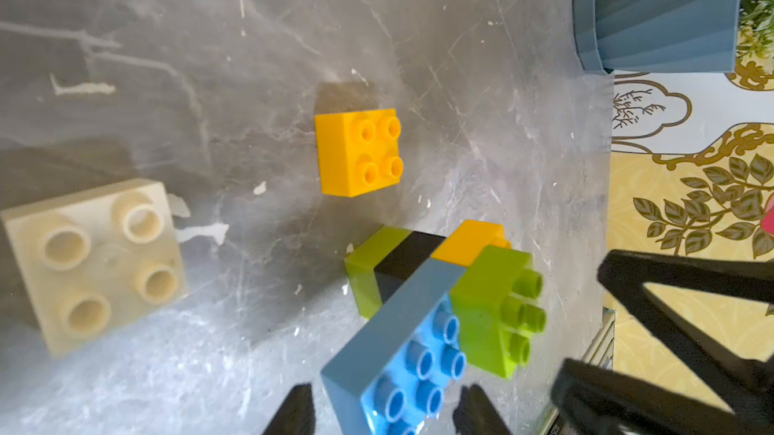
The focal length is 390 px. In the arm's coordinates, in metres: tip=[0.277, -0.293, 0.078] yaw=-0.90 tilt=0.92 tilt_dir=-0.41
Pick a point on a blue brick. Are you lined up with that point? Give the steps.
Blue brick: at (391, 372)
Where the gripper would land if lowered straight down: (234, 326)
Offset right in the image: about 0.020 m
Offset up in the image: about -0.005 m
Image right, in the arm's axes = (cos(yaw), sin(yaw)) = (cos(-0.90), sin(-0.90)) = (0.622, -0.783)
Image up, in the arm's axes = (-sin(yaw), cos(yaw)) = (0.783, 0.622)
Move = offset right * image right + offset up * image up = 0.020 * (0.622, -0.783) + (-0.005) * (0.783, 0.622) = (0.009, -0.019) m
Target = tip + move = (0.277, -0.293) + (0.009, -0.019) = (0.286, -0.312) m
Length of the move = sqrt(0.009^2 + (-0.019)^2) = 0.021 m
Lined up (within 0.02 m)? 0.021 >= 0.02, so no
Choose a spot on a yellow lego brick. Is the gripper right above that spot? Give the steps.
Yellow lego brick: at (356, 138)
Where the gripper would land if lowered straight down: (234, 326)
Offset right in the image: about 0.041 m
Offset up in the image: about 0.065 m
Image right, in the arm's axes = (cos(yaw), sin(yaw)) = (cos(-0.90), sin(-0.90)) = (0.622, -0.783)
Image up, in the arm's axes = (-sin(yaw), cos(yaw)) = (0.783, 0.622)
Move = offset right * image right + offset up * image up = 0.041 * (0.622, -0.783) + 0.065 * (0.783, 0.622) = (0.076, 0.008) m
Target = tip + move = (0.277, -0.293) + (0.076, 0.008) = (0.353, -0.285) m
Length of the move = sqrt(0.076^2 + 0.008^2) = 0.076 m
Lined up (within 0.02 m)? 0.076 >= 0.02, so no
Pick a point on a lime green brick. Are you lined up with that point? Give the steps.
Lime green brick: at (495, 292)
Where the gripper would land if lowered straight down: (234, 326)
Offset right in the image: about 0.057 m
Offset up in the image: about 0.014 m
Image right, in the arm's axes = (cos(yaw), sin(yaw)) = (cos(-0.90), sin(-0.90)) = (0.622, -0.783)
Image up, in the arm's axes = (-sin(yaw), cos(yaw)) = (0.783, 0.622)
Move = offset right * image right + offset up * image up = 0.057 * (0.622, -0.783) + 0.014 * (0.783, 0.622) = (0.046, -0.036) m
Target = tip + move = (0.277, -0.293) + (0.046, -0.036) = (0.323, -0.329) m
Length of the move = sqrt(0.046^2 + (-0.036)^2) = 0.058 m
Lined up (within 0.02 m)? 0.058 >= 0.02, so no
